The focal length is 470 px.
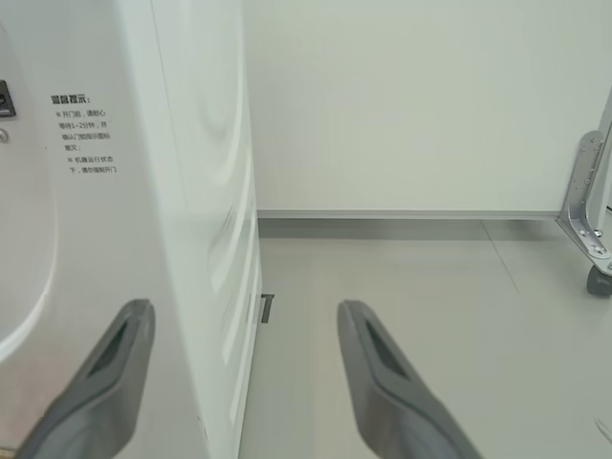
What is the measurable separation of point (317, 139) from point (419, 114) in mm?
172

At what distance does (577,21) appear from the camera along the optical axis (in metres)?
0.798

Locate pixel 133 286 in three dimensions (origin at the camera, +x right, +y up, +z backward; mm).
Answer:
(-115, -36, -299)

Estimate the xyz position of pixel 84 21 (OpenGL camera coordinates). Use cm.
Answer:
(-10.8, 10.2, -23.0)

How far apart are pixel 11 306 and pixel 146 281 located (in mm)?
122

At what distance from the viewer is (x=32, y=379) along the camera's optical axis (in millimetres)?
337

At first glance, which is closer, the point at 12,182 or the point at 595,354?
the point at 12,182

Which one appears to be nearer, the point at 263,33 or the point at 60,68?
the point at 60,68

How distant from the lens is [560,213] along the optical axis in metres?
0.958

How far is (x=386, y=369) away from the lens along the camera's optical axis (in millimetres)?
91

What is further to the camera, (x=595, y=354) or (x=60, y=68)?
(x=595, y=354)

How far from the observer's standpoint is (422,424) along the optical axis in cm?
7.7

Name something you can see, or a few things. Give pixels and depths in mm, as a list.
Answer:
- washing machine [152,213]: 277 mm

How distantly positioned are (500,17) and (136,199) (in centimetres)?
71.2

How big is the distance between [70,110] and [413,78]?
687mm

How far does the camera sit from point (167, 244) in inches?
11.40

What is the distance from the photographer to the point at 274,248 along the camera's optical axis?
3.269 ft

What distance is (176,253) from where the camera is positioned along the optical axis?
11.82 inches
